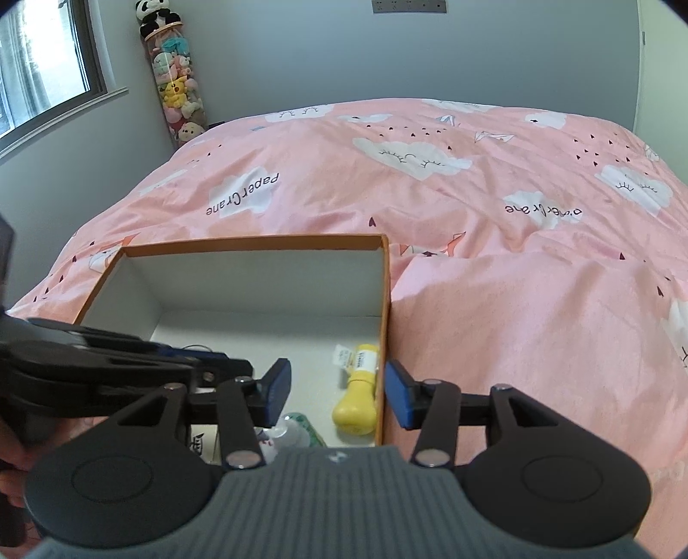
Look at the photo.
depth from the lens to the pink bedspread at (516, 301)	23.4 cm
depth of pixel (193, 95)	165.9 cm
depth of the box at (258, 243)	28.4 cm
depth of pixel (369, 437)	25.9 cm
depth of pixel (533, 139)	67.6 cm
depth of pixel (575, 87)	133.8 cm
